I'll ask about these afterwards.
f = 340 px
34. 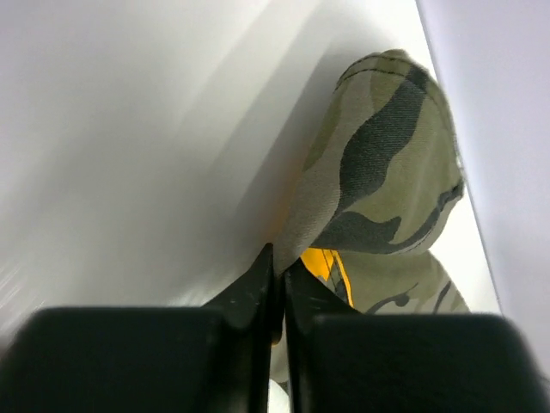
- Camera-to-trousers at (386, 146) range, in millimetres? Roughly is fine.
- Around 129 millimetres.
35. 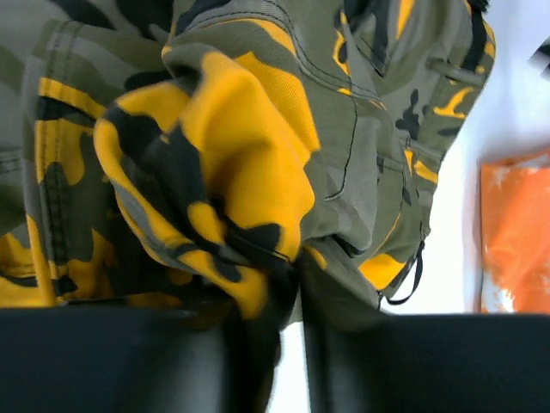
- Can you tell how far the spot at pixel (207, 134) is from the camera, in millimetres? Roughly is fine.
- Around 105 millimetres.
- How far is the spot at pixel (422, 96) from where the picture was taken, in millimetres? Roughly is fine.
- Around 333 millimetres.
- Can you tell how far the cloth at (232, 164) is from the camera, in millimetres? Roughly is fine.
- Around 110 millimetres.
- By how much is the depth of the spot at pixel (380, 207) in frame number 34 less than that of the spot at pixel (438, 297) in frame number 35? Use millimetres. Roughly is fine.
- 255 millimetres.
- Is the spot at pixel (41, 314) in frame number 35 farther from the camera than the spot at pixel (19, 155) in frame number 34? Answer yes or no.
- No.
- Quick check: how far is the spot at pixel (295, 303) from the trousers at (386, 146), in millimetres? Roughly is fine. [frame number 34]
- Around 76 millimetres.
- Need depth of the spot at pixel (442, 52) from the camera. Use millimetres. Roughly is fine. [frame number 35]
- Around 326 millimetres.
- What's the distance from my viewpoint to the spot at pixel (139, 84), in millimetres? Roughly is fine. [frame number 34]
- Around 107 millimetres.
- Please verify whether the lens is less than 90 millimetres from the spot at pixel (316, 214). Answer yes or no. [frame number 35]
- No.
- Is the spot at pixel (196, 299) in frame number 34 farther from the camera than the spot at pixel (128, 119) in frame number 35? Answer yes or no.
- Yes.
